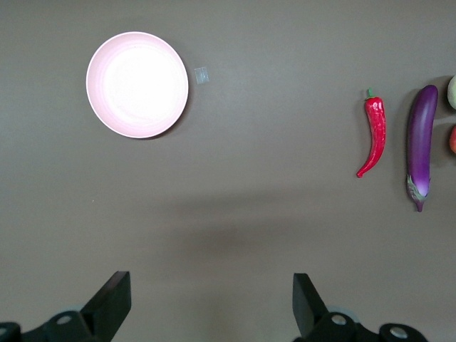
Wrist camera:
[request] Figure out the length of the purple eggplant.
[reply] 226 millimetres.
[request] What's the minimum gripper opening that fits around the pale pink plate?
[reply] 199 millimetres.
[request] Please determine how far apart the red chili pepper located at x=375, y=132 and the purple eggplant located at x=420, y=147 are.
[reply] 88 millimetres.
